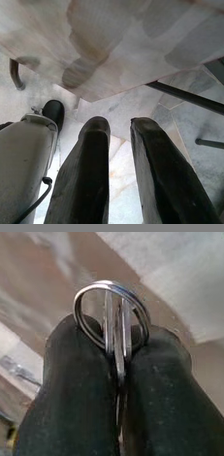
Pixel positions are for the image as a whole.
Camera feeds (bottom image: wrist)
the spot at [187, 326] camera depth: 124mm
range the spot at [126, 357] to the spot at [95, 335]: 10mm
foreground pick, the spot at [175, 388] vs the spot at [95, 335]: the spot at [175, 388]
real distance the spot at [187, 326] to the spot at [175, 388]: 54mm
